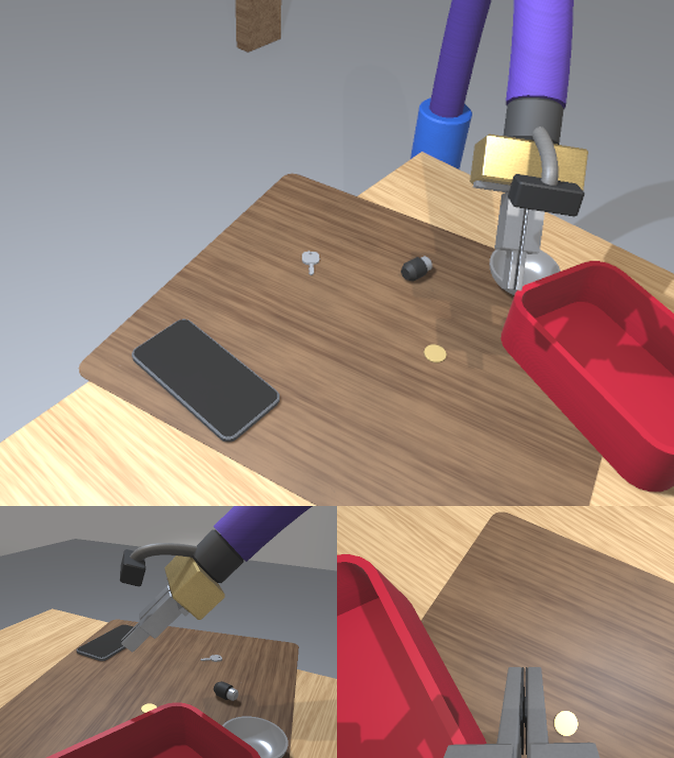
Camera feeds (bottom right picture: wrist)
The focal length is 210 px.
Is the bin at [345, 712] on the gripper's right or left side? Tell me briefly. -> Relative to my fingers, the bin at [345, 712] is on my left.
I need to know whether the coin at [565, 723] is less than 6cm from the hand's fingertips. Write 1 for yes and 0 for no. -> 0
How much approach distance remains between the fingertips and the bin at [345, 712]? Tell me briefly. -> For the fingertips to be even with the bin at [345, 712], the arm must advance 0.078m.
